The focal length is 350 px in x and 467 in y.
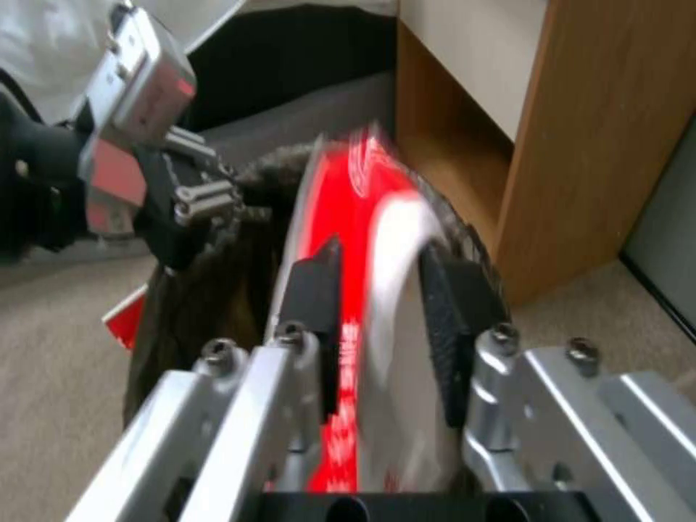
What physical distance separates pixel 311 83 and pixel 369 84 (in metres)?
0.130

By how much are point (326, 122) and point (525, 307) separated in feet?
1.625

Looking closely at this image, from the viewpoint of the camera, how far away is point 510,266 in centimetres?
57.1

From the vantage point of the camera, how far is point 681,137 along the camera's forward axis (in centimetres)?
53.5

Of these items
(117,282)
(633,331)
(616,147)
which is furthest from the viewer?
(117,282)

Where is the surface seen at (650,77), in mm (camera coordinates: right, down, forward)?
(385, -172, 441)

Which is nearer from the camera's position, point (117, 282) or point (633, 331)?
point (633, 331)

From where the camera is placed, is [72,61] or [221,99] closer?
[72,61]

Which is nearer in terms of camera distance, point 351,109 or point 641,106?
point 641,106

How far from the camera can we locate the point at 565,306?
0.641 m

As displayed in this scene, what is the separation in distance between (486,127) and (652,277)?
0.405 meters

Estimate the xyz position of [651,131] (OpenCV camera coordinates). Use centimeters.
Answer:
(43.8, -13.7, 50.1)

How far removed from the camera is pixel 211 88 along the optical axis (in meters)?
0.668

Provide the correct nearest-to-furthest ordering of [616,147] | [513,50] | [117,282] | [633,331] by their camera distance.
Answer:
[513,50] < [616,147] < [633,331] < [117,282]

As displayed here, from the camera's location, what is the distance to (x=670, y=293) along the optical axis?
62.3 centimetres

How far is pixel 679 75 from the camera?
0.457 metres

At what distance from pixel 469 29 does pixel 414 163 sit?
1.167 ft

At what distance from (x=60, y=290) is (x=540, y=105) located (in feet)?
3.148

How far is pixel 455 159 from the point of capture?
0.799 m

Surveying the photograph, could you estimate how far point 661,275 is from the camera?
631 mm

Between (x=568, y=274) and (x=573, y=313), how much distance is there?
0.181 ft

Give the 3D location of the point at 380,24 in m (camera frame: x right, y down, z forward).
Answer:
(0.068, -0.358, 0.715)

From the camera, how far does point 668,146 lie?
0.534m
